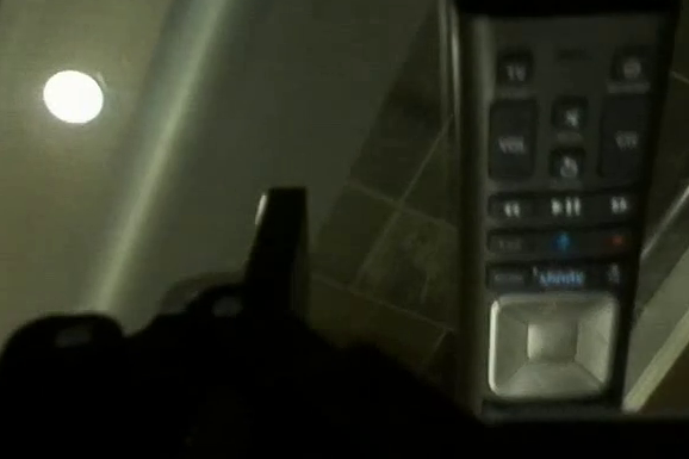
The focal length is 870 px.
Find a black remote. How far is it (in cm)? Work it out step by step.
Pixel: (563, 30)
Opposite edges: (457, 195), (646, 190)
Span in pixels = √((646 − 457)² + (195 − 190)²) = 189 px
True span ≈ 4.5 cm
Distance = focal length × true span ÷ span in pixels = 870 × 4.5 ÷ 189 = 20.7 cm
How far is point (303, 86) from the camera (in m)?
0.234
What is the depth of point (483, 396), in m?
0.239
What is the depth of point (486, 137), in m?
0.206
